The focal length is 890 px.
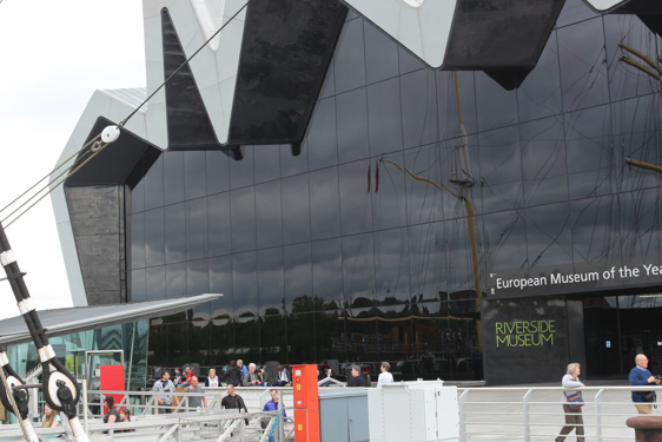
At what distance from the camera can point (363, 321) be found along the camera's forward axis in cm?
2936

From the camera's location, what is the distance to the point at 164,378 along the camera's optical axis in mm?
30148

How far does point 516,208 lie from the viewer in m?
25.2

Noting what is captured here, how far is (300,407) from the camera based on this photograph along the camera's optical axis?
586 inches

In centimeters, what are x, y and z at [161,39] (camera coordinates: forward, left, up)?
(3302, 630, 675)

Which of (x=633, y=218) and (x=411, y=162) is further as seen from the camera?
(x=411, y=162)

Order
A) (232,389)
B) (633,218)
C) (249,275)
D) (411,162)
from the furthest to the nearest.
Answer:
(249,275) > (411,162) > (633,218) > (232,389)

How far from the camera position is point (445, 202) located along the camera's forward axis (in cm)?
2688

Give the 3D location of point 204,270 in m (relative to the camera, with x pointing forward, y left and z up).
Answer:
(35.30, 5.08, -1.98)

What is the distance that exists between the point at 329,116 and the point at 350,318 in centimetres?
698

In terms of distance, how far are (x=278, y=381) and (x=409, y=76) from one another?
36.6 feet

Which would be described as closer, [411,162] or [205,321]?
[411,162]

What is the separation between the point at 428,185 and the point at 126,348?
15749 millimetres

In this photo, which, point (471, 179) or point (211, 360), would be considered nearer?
point (471, 179)

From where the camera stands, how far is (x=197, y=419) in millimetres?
16074

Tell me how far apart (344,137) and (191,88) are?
7.07m

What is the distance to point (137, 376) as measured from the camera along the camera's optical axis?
3651cm

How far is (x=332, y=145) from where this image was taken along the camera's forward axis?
30.4m

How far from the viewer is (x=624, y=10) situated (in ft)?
71.8

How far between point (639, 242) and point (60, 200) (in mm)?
26003

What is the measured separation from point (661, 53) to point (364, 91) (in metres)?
9.94

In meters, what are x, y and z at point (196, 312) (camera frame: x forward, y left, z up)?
(35.78, 5.49, -3.74)

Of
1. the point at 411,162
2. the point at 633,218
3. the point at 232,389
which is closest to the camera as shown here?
the point at 232,389
